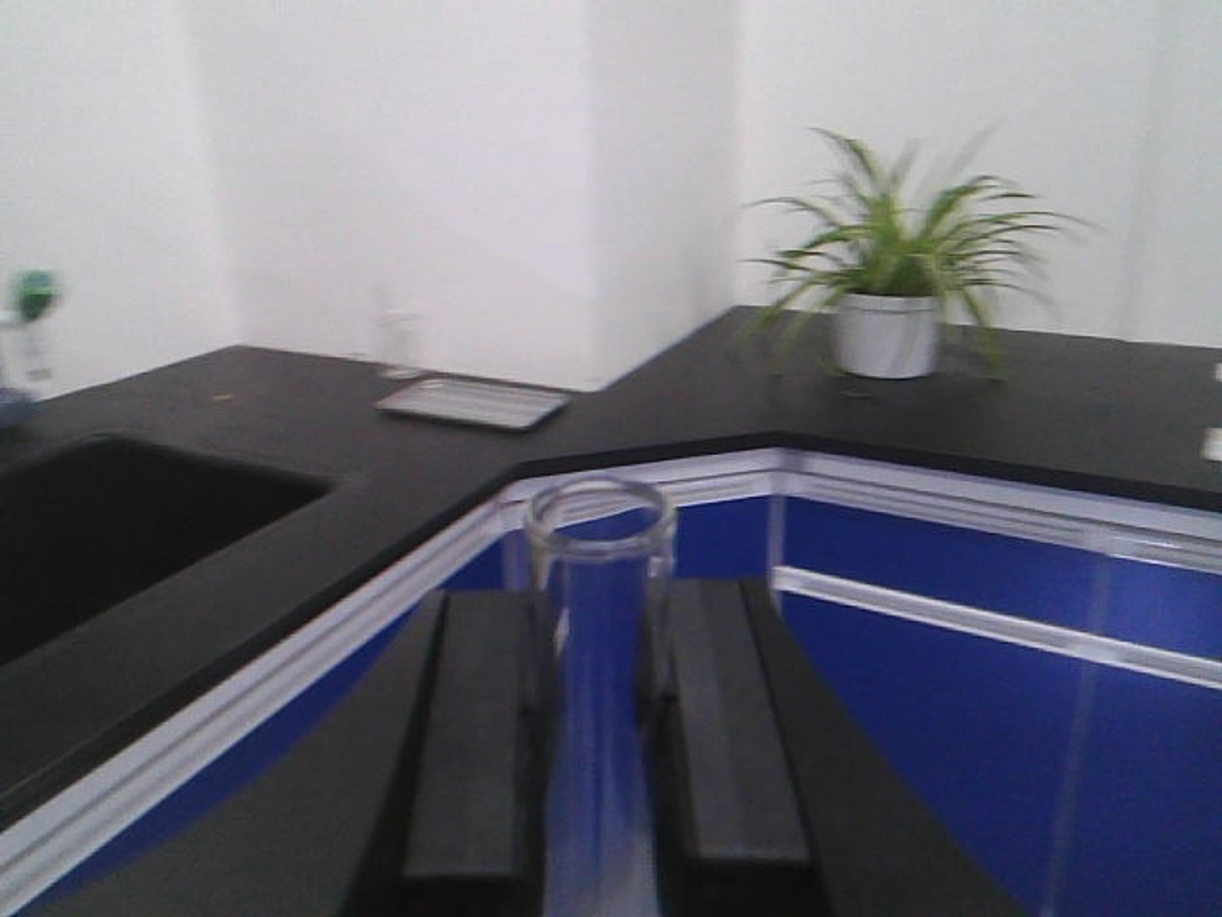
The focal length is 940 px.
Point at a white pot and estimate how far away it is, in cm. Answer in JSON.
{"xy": [884, 335], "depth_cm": 141.5}
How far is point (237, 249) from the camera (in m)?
1.605
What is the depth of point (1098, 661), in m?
1.162
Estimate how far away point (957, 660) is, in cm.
124.5
